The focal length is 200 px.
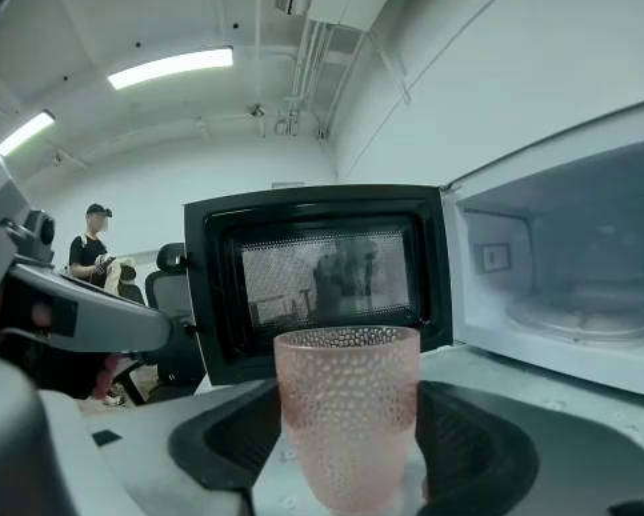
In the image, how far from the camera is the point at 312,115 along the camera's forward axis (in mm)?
2543

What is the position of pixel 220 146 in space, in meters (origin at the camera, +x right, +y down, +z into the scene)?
(-1.471, -1.612, 2.646)

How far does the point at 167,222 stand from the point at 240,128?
1636 mm

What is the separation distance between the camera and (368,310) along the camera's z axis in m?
0.25

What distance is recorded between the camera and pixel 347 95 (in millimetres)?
2101

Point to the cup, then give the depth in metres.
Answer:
[347,412], 0.058 metres

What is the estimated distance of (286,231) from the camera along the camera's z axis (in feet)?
0.81

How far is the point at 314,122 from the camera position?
8.796ft

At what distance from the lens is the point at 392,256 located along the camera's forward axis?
25.6cm

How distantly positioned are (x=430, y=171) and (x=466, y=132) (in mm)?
324

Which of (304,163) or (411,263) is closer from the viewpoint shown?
(411,263)

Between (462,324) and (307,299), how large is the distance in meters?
0.21

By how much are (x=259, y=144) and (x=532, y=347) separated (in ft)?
10.96

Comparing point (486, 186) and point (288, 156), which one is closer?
point (486, 186)

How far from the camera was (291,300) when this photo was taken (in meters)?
0.24

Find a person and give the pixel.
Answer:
[96,247]

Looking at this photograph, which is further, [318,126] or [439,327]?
[318,126]

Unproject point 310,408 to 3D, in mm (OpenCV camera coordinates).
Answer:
(-6, 56, 64)

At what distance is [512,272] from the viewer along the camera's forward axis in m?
0.30
